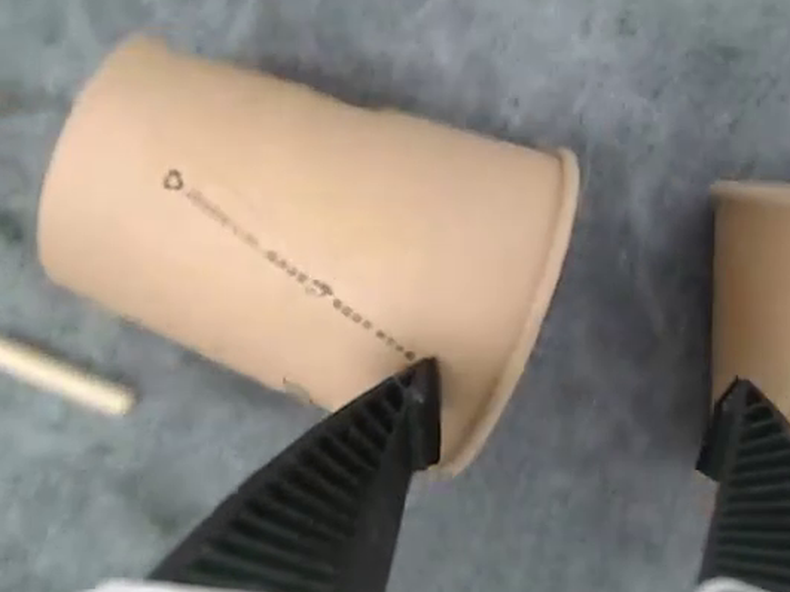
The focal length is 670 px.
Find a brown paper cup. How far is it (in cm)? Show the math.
Position in the image: (308, 238)
Edge pixels: (63, 134), (538, 324)
Apparent span = √((538 - 63)² + (324 - 134)²) = 512 px
Physical span ≈ 9.1 cm
Distance from the camera = focal length · physical span / apparent span = 670 · 9.1 / 512 = 11.9 cm
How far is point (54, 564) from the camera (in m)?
0.164
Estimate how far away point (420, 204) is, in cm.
12.6
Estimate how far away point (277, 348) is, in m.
0.133
